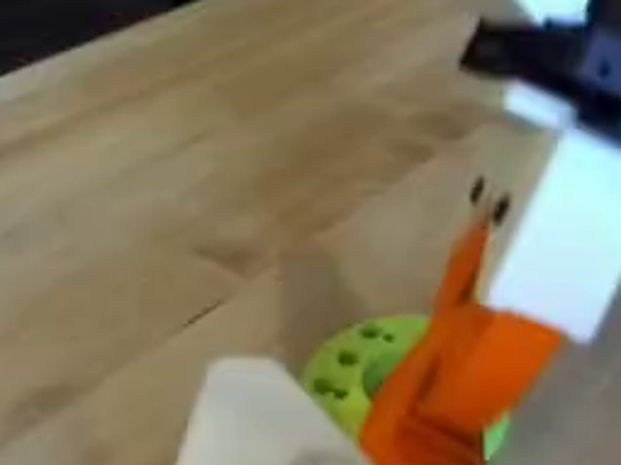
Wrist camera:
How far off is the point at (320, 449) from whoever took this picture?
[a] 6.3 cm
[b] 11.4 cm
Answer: [b] 11.4 cm
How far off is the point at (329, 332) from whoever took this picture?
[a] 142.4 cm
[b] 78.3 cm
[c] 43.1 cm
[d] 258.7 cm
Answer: [c] 43.1 cm
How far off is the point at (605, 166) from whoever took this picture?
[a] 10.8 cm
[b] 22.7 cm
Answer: [b] 22.7 cm
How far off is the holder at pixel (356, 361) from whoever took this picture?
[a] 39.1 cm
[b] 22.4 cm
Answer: [a] 39.1 cm
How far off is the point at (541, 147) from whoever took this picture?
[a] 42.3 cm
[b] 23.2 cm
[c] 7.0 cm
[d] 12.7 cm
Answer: [b] 23.2 cm
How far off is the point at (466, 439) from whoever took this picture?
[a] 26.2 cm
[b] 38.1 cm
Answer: [a] 26.2 cm
